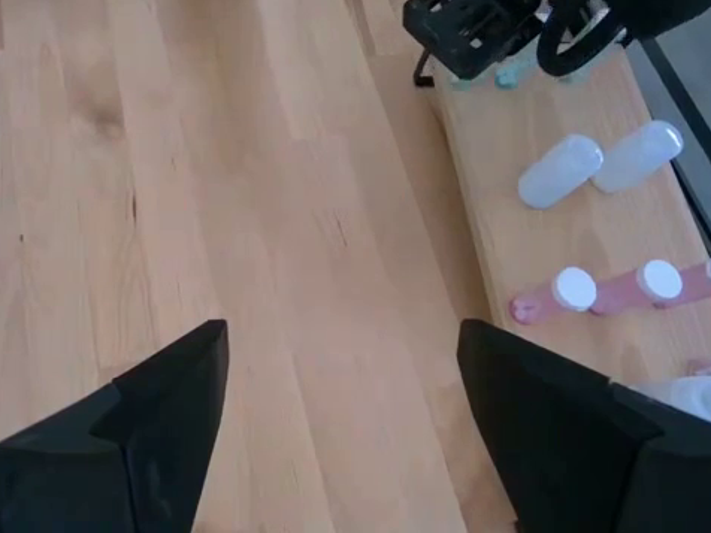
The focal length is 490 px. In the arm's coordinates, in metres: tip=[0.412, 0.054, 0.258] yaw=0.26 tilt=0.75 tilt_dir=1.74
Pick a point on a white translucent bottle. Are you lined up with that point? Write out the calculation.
White translucent bottle: pixel (702, 396)
Going straight down, the gripper lands at: (289, 422)
Gap right in the picture ≈ 0.246 m
Gap up in the picture ≈ 0.011 m
Picture right, in the arm's axes = (cos(yaw), sin(yaw)) = (cos(0.26), sin(0.26)) = (0.966, 0.257)
Picture up, in the arm's axes = (-sin(yaw), cos(yaw)) = (-0.257, 0.966)
Move = gap right × picture right + gap up × picture up = 0.246 × (0.966, 0.257) + 0.011 × (-0.257, 0.966) = (0.235, 0.074) m
Target = tip + move = (0.412, 0.054) + (0.235, 0.074) = (0.647, 0.128) m
Distance to move = √(0.235² + 0.074²) = 0.246 m
Lined up (within 0.02 m)? 0.246 ≥ 0.02, so no
